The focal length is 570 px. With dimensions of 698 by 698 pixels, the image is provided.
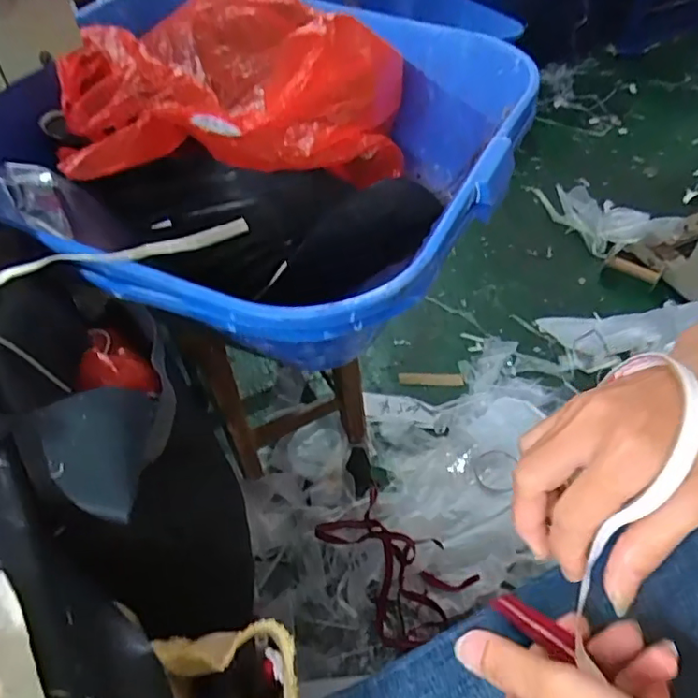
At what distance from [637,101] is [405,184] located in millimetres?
1612

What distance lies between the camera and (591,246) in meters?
1.398

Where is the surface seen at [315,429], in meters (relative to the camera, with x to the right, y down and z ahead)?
(-0.059, 0.147, 1.017)

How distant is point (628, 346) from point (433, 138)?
0.663 metres

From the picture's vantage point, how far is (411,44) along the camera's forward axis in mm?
692

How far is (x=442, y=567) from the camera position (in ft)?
2.854

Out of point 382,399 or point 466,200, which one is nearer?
point 466,200

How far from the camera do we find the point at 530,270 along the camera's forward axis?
1341 mm

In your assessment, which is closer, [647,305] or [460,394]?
[460,394]

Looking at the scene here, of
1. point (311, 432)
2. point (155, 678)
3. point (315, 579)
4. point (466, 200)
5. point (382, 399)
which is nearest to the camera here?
point (155, 678)

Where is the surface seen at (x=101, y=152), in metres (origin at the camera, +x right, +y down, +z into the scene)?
(-0.216, -0.171, 0.515)

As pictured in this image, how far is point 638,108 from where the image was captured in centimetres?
180.8

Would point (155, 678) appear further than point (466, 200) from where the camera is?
No

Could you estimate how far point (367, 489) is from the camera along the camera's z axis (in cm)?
96.4

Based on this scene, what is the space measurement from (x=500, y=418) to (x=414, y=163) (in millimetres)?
465

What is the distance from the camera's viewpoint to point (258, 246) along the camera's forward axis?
0.572 m

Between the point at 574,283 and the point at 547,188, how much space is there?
0.351 metres

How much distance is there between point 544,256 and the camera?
137.5cm

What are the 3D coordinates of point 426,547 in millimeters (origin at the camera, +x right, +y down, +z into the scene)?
(121, 313, 868)

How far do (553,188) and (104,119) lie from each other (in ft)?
4.072

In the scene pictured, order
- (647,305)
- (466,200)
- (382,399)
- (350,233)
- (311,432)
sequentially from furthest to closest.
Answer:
(647,305), (382,399), (311,432), (350,233), (466,200)

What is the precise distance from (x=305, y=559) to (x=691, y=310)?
0.861m

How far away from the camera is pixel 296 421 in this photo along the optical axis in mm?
932
